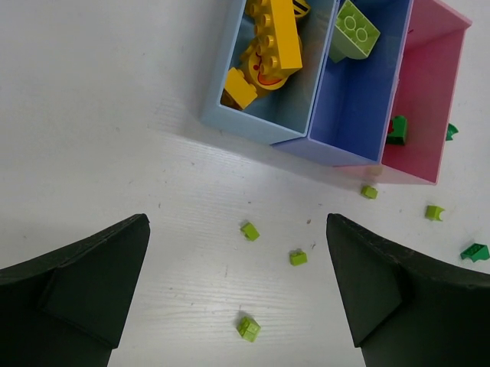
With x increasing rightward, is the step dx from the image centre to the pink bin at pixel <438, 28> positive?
yes
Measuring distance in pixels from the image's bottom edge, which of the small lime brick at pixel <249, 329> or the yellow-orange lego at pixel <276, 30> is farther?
the yellow-orange lego
